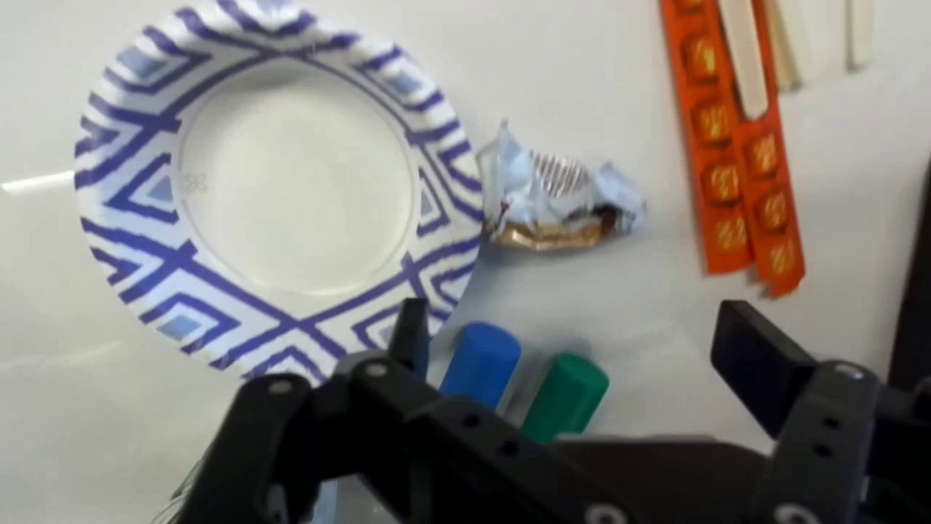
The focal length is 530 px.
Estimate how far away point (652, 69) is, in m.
0.223
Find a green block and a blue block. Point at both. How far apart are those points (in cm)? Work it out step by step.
Green block: pixel (573, 388), depth: about 25.6 cm
Blue block: pixel (486, 357), depth: about 23.9 cm
Offset in the image plane: about 4.6 cm
Depth offset = 25.6 - 23.9 = 1.7 cm
Straight-line distance = sqrt(offset in the image plane^2 + depth offset^2) = sqrt(4.6^2 + 1.7^2) = 4.9 cm
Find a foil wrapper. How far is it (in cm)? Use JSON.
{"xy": [564, 202], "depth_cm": 21.7}
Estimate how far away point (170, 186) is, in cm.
22.1
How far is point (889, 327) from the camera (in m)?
0.279
